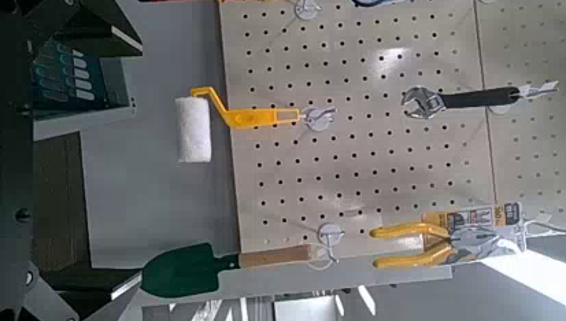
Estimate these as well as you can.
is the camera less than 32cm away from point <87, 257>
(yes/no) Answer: no
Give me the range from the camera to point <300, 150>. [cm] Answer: 44.9
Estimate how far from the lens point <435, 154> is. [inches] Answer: 17.7
